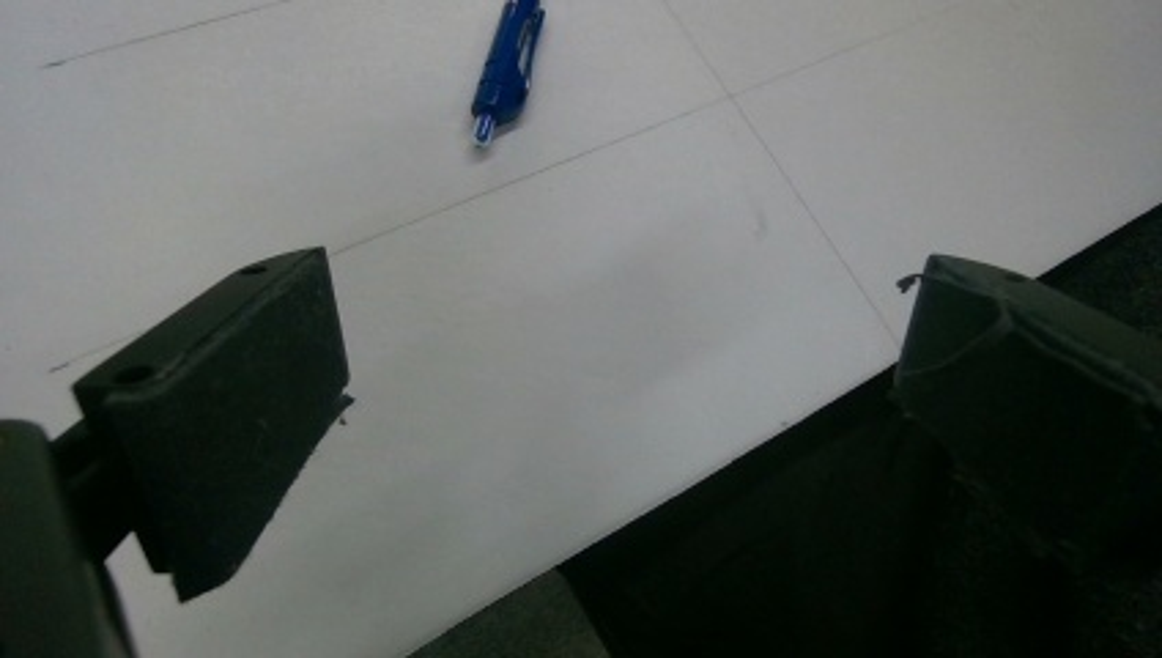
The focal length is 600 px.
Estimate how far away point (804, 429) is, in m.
0.180
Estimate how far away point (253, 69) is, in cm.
18.9
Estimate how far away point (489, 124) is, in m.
0.187
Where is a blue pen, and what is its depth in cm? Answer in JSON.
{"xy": [505, 78], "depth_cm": 19.0}
